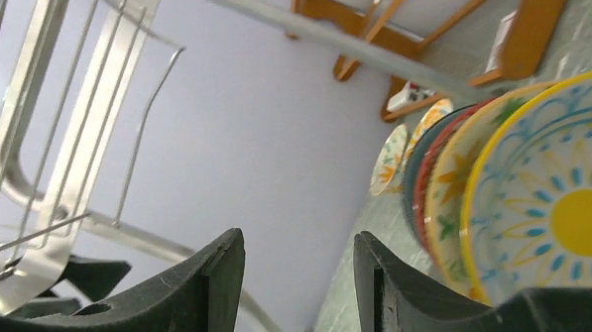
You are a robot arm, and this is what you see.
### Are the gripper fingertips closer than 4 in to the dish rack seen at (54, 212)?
no

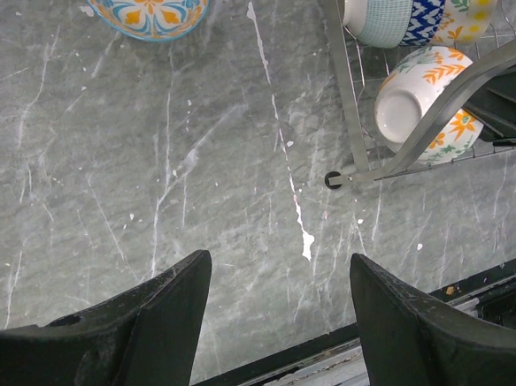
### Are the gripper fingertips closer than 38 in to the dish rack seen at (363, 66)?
yes

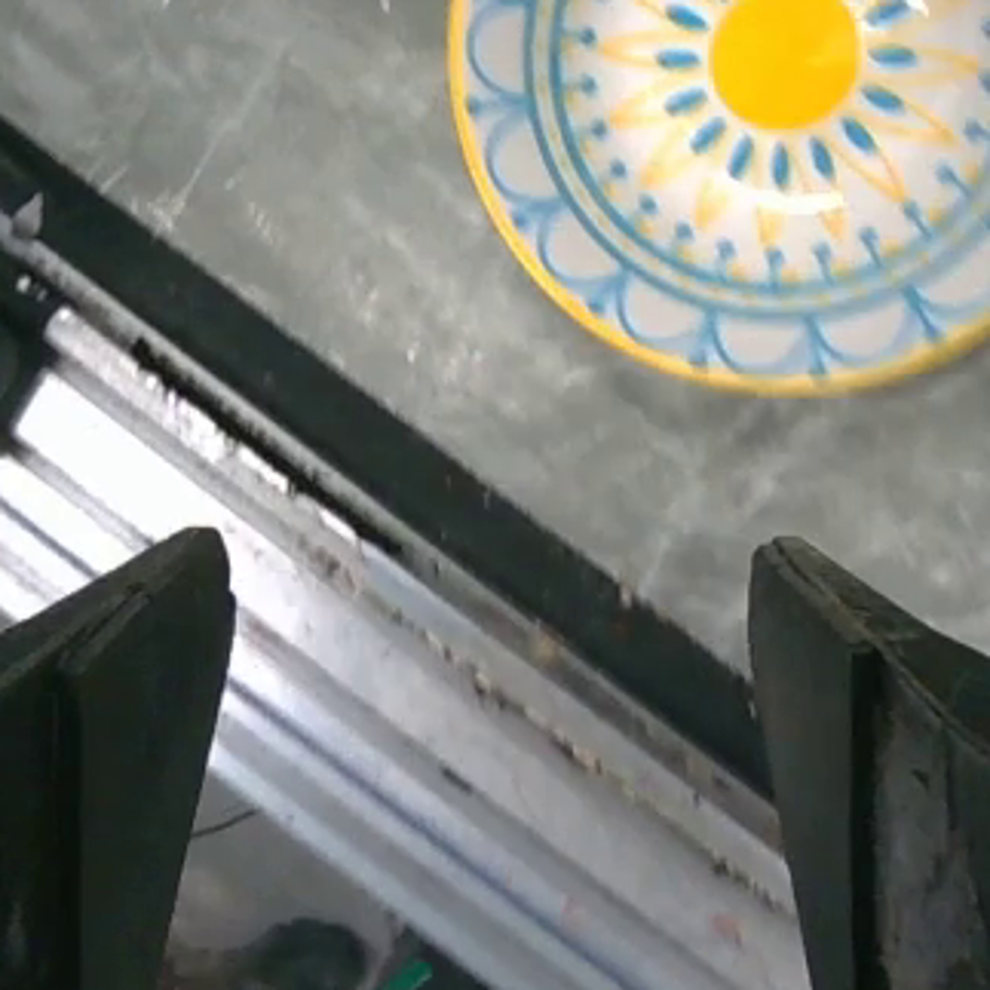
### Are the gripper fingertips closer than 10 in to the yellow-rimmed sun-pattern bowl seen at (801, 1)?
yes

